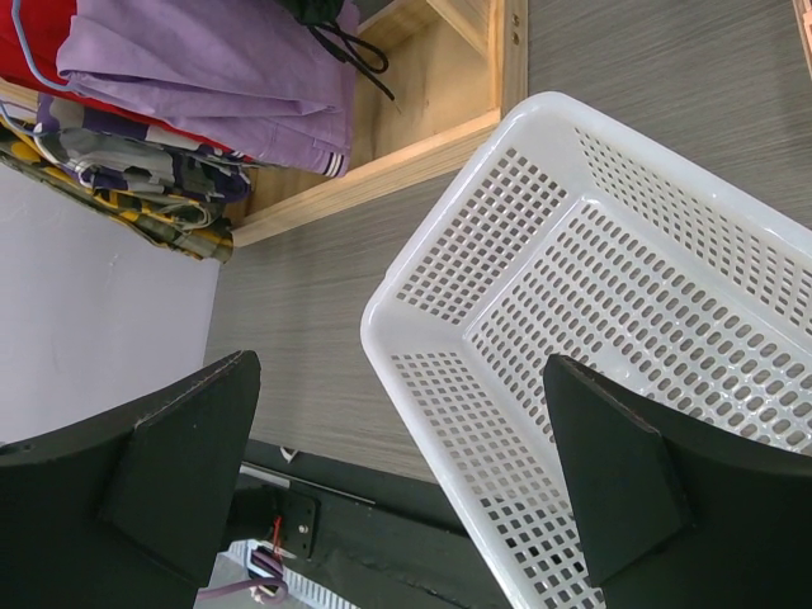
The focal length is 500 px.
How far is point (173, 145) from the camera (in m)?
0.57
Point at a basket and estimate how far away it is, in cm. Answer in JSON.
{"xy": [579, 241], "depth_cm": 43.6}
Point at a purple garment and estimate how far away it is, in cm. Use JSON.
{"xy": [232, 72], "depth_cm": 46.5}
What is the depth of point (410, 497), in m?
0.52
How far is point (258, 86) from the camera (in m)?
0.48
